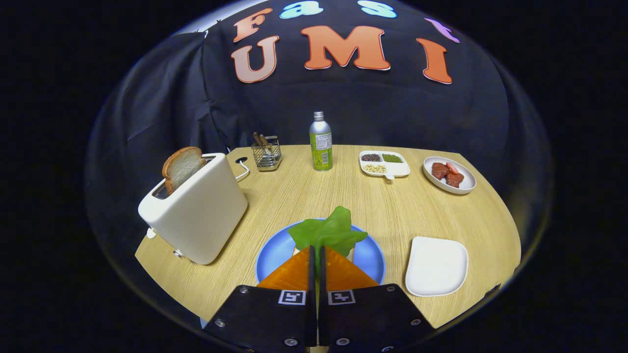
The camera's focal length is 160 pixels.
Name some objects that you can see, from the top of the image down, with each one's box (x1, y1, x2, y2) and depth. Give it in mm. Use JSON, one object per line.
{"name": "green aluminum bottle", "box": [309, 111, 332, 171], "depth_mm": 422}
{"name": "metal wire basket", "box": [251, 136, 282, 171], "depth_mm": 494}
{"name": "white divided dish", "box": [359, 151, 410, 179], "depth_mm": 456}
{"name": "white toaster", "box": [138, 153, 248, 265], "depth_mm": 204}
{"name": "red meat piece", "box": [431, 162, 450, 180], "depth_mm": 418}
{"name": "red meat piece", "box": [446, 173, 464, 188], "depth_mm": 367}
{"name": "blue plate", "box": [256, 222, 385, 285], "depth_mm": 231}

